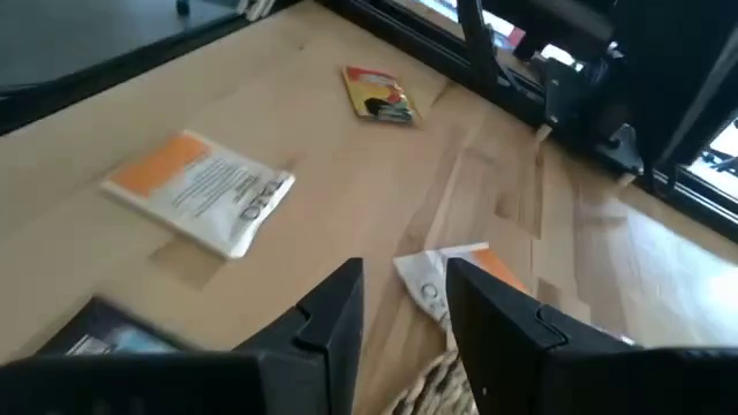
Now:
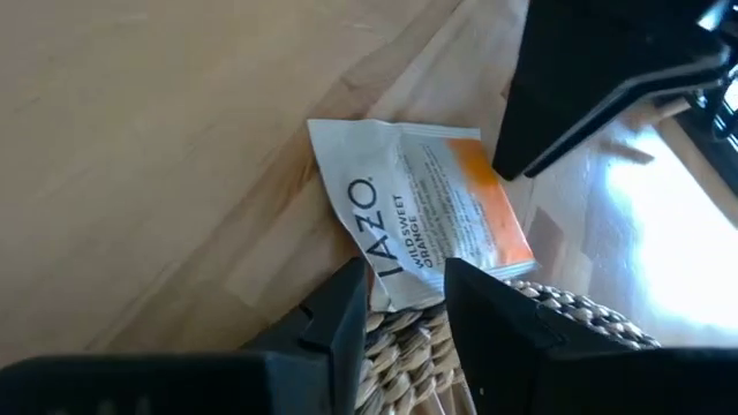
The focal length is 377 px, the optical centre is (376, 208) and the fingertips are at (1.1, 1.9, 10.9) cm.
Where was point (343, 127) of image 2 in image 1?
[410, 258]
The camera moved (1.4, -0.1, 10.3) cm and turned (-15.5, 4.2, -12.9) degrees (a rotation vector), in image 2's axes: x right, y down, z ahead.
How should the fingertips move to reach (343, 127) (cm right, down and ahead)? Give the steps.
Same point in image 1: (410, 258)
Lens distortion: small
Corrected for the turn = (410, 258) rotated by (15.5, -4.2, 12.9) degrees = (382, 159)
Disparity in x = 382 - 343 = 39 px
Pixels from centre = 382 - 376 = 6 px
Depth = (focal length × move right - pixels from centre × move ahead) / disparity = (377 × 1.4 - 6 × 10.3) / 39 = (527.8 - 61.8) / 39 = 466 / 39 = 11.9 cm
Right of the camera = (x - centre x) × depth / focal length = (343 - 376) × 11.9 / 377 = -1.0 cm
Down from the camera = (y - centre y) × depth / focal length = (127 - 208) × 11.9 / 377 = -2.6 cm
Offset = (right, down, depth) - fingertips = (-1.0, -2.6, 11.9) - (1.1, 1.9, 10.9) = (-2.1, -4.5, 1.0) cm
Is that point where the fingertips would close? no
